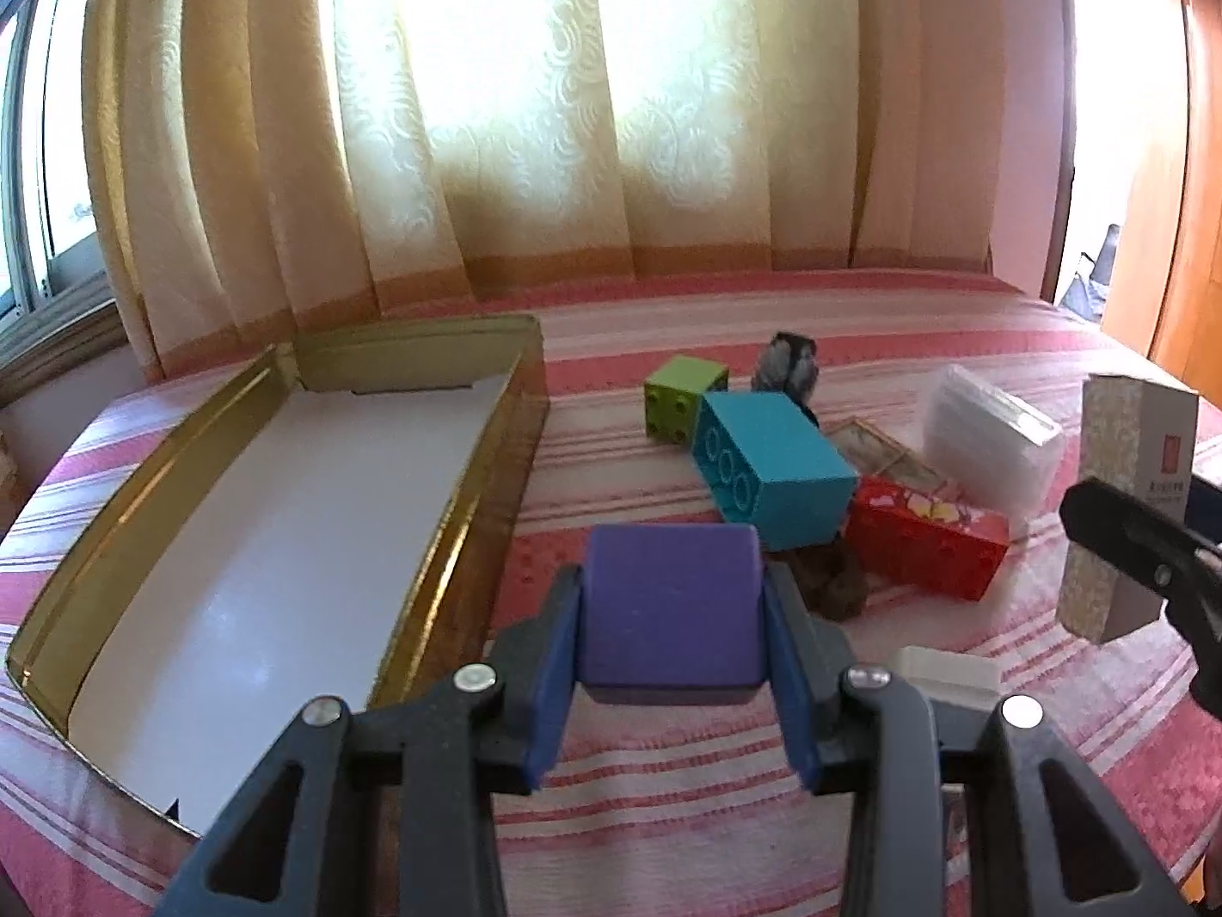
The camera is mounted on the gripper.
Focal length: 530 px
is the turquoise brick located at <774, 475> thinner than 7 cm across Yes
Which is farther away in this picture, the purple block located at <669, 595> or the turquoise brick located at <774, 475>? The turquoise brick
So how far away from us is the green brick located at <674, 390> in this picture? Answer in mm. Roughly 254 mm
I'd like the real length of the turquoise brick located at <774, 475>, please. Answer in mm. Roughly 74 mm
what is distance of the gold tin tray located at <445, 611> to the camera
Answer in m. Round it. Roughly 0.13 m
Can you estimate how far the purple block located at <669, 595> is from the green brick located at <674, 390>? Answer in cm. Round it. Roughly 16 cm
